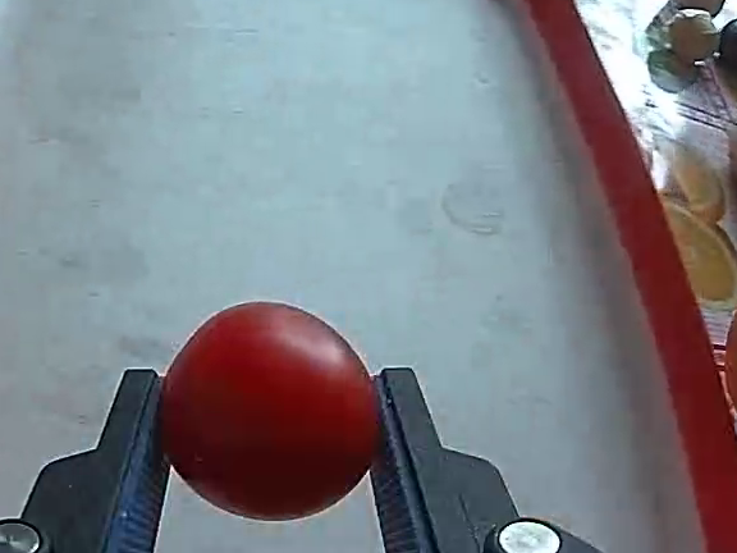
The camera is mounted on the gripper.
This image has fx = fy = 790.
For grasp planning: is the width of the red tomato seen at <273, 425> more than 2 centimeters? Return a boolean.
True
Is the red-rimmed white tray seen at <215, 62> a place that the red tomato seen at <273, 425> reaches by moving closer to the camera or farther from the camera?
Farther.
To bring the red-rimmed white tray seen at <215, 62> over to the red tomato seen at <273, 425>, does the robot need to move it down or up in the image?
Down.
If we moved the red-rimmed white tray seen at <215, 62> instead of the camera, which way sideways would it need to go to be horizontally centred in the photo?
Right.
